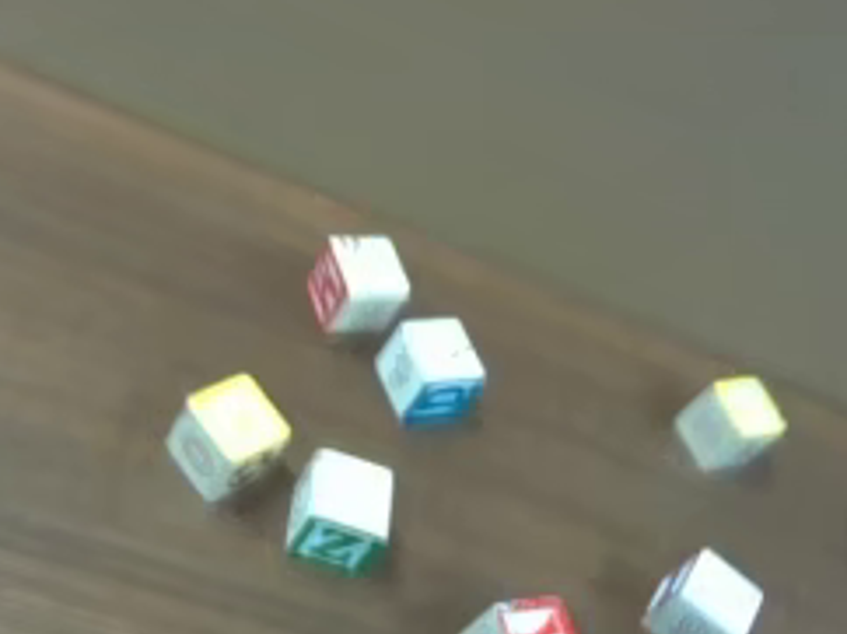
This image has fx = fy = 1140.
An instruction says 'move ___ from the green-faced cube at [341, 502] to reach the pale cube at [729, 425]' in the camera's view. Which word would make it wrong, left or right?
left

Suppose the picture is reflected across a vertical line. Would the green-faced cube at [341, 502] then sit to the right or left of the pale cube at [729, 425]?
right

